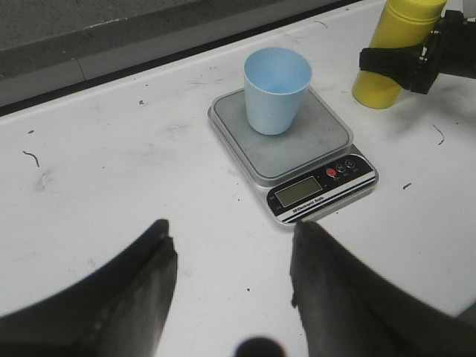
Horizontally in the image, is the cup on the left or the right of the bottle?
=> left
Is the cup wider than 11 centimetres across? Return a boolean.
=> False
